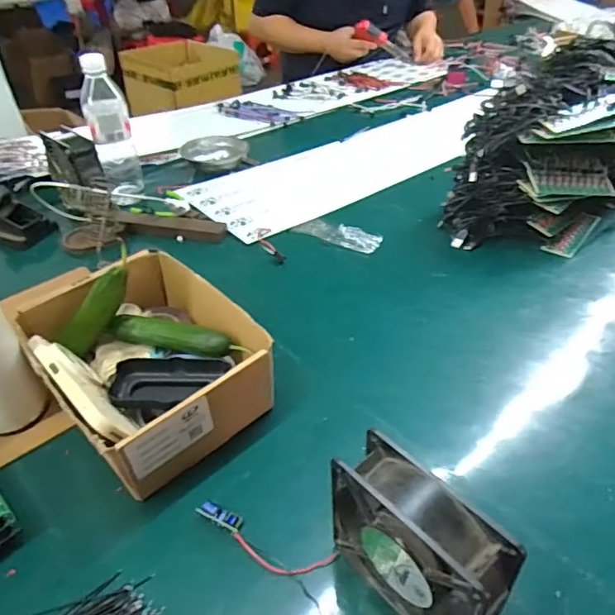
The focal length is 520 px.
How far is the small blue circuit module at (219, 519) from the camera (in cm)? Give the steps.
Endpoints: (199, 505), (241, 527)
True size ~ 3.9 cm
Size in the image = sqrt((241 - 199)**2 + (527 - 505)**2) = 47 px
Distance from the camera = focal length * true size / size in the image = 520 * 3.9 / 47 = 43.1 cm
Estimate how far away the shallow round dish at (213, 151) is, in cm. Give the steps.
Endpoints: (178, 152), (248, 152)
True size ~ 13.3 cm
Size in the image = 248 - 178 = 70 px
Distance from the camera = focal length * true size / size in the image = 520 * 13.3 / 70 = 98.8 cm
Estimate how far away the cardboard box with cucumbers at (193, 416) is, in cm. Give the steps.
Endpoints: (92, 273), (222, 446)
True size ~ 21.4 cm
Size in the image = sqrt((222 - 92)**2 + (446 - 273)**2) = 216 px
Distance from the camera = focal length * true size / size in the image = 520 * 21.4 / 216 = 51.5 cm
